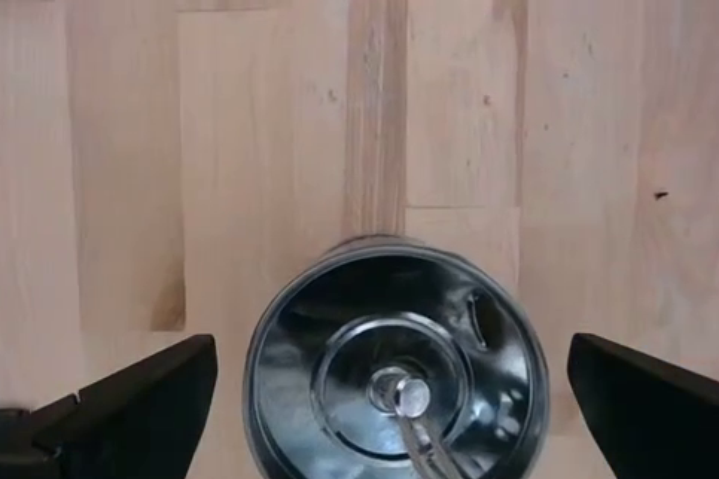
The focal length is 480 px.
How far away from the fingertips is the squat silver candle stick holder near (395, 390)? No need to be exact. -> 0.01 meters
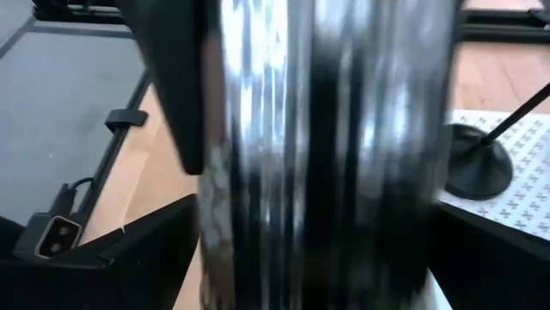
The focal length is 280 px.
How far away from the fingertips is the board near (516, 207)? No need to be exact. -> 0.19 meters
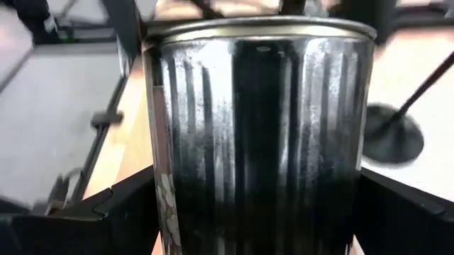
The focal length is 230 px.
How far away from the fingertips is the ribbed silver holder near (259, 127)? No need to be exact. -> 0.05 meters
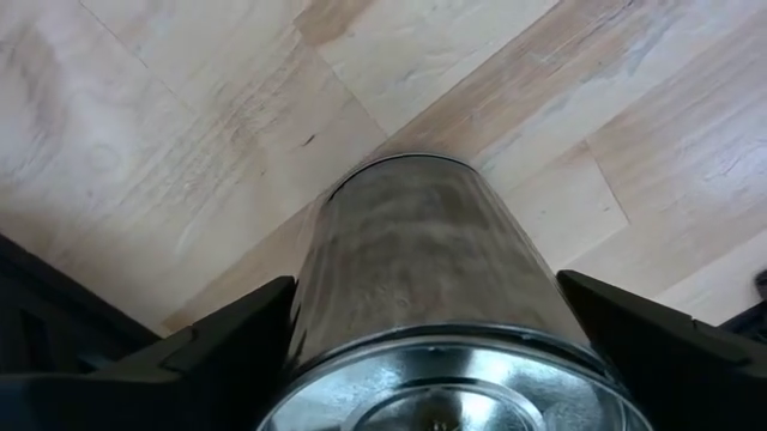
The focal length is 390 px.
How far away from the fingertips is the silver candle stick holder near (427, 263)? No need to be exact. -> 0.03 meters
